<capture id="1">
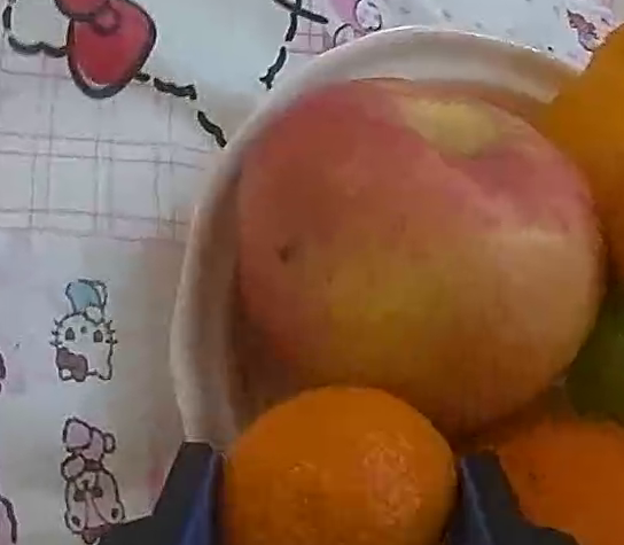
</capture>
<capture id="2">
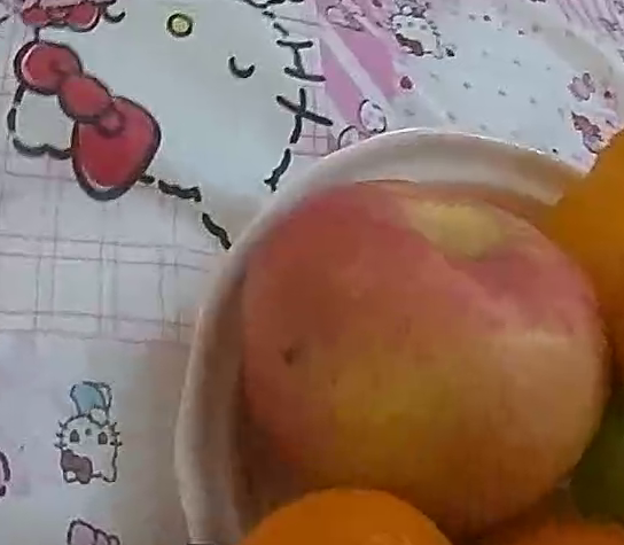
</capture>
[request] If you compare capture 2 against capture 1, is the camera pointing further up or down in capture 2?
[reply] Up
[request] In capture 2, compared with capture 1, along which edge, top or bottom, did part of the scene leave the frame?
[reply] Bottom
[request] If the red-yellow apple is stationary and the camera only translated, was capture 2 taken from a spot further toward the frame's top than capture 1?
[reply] Yes
